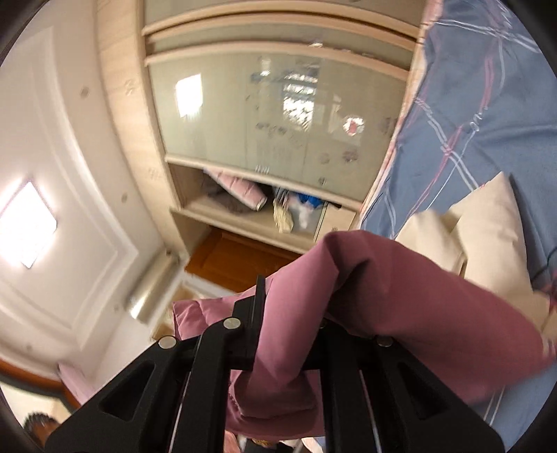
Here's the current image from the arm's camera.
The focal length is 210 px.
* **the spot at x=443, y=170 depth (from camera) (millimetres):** 338
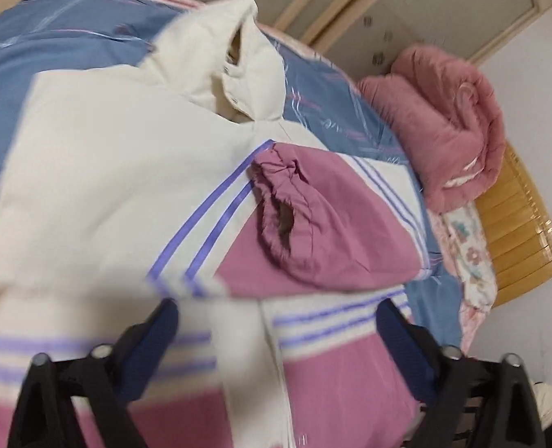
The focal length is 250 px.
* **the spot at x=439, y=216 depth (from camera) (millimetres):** 782
